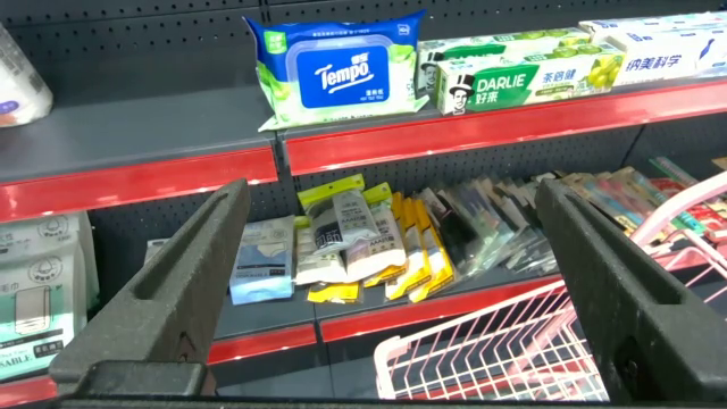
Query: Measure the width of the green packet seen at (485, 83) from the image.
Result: 2.2 inches
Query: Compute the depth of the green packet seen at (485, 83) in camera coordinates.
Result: 16.2 inches
